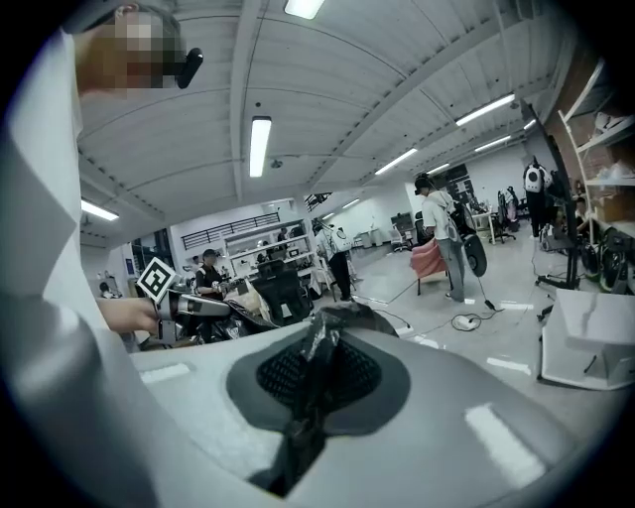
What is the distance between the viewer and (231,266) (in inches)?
112.74

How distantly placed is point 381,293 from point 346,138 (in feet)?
9.49

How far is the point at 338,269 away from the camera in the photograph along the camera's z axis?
101.31 inches

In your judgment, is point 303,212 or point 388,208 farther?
point 388,208

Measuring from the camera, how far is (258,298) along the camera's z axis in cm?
214.0

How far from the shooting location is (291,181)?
3.60 m

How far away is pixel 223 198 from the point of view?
3.22 meters

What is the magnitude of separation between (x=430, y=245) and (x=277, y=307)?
8.170 ft

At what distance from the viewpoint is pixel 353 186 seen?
4590 millimetres

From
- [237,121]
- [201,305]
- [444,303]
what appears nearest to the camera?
[201,305]

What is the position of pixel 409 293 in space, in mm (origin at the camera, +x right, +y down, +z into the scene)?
(1415, 674, 2138)

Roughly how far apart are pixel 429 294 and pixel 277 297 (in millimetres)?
2098

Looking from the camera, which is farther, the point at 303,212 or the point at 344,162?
the point at 303,212

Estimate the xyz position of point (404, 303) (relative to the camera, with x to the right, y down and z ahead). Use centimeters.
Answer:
(120.7, 75.1, 192.9)

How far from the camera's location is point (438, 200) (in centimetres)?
133.4

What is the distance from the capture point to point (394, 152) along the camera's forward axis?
10.866ft

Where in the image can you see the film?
(309, 382)

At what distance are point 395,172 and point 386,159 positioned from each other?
88.7 cm
